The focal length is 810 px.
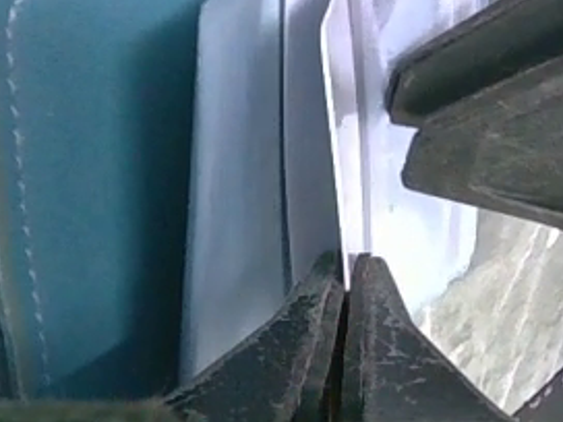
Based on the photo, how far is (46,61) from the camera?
113 mm

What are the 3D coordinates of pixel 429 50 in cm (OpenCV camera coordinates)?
(3.1, -3.3, 16.4)

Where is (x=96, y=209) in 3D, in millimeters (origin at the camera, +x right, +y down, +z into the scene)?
(-28, 0, 129)

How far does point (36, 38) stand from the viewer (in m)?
0.112

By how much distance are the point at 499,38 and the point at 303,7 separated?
49mm

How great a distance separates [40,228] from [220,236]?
27 millimetres

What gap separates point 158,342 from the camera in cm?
14.8

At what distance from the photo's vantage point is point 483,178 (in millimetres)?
144

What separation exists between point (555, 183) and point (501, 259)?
0.128 meters

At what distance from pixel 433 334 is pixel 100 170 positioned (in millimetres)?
144

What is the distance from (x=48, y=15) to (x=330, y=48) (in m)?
0.048

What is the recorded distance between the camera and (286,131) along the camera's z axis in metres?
0.137

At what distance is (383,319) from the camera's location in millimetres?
114

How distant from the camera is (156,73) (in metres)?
0.128

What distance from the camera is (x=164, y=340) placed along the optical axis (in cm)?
15.0

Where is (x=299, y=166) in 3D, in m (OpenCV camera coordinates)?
(0.003, -0.008, 0.140)

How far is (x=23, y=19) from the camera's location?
11.0 cm
